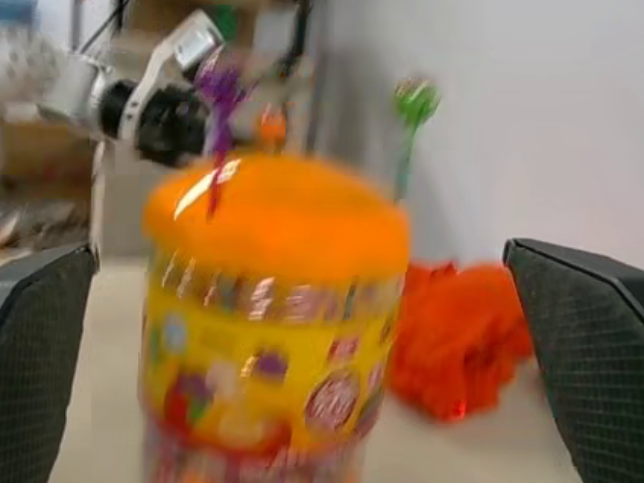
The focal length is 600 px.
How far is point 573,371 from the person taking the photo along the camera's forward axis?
8.6 centimetres

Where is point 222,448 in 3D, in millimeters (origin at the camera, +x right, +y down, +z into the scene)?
(-52, 108, 314)

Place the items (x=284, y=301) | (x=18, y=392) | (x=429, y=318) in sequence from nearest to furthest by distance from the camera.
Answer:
(x=18, y=392) → (x=284, y=301) → (x=429, y=318)

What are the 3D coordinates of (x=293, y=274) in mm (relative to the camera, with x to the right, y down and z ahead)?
(-14, 15, 288)

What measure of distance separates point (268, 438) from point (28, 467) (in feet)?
0.82

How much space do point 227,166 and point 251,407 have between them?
0.12m

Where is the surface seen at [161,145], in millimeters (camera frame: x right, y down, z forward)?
(-141, -85, 518)

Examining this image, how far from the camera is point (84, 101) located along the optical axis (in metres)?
0.51

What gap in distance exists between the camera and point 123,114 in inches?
19.95

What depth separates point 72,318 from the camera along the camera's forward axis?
89 mm

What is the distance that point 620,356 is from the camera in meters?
0.08

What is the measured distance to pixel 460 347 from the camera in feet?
1.77

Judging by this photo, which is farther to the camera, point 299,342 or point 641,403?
point 299,342

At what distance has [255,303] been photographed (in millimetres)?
291

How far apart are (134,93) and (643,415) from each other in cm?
50.4

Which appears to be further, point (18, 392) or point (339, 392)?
point (339, 392)

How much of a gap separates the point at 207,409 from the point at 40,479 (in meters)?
0.24

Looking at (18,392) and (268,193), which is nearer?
(18,392)

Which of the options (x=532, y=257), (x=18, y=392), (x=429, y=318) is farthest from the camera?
(x=429, y=318)

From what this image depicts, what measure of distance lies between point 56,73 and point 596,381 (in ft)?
1.68

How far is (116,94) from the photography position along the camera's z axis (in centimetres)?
50.9

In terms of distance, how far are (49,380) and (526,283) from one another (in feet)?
0.24

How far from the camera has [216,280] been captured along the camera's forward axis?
29.3 cm
